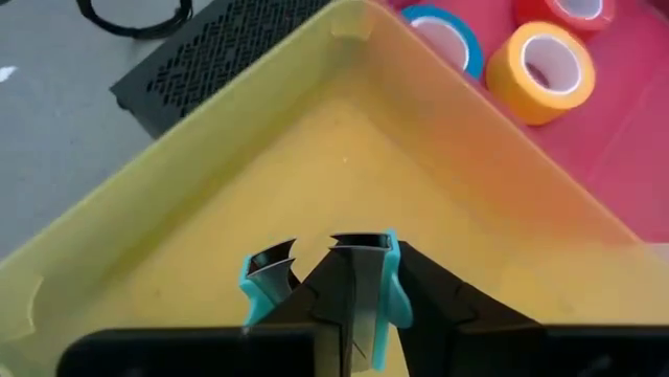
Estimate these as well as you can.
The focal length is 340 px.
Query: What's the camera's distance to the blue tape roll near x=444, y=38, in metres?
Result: 0.213 m
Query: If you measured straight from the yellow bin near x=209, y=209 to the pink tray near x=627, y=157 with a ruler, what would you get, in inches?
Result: 10.9 in
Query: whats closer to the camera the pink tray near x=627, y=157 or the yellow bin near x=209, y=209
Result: The yellow bin
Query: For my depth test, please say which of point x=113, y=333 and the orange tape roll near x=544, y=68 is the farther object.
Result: The orange tape roll near x=544, y=68
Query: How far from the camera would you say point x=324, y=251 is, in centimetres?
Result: 18.4 cm
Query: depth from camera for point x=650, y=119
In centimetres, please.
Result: 24.3 cm
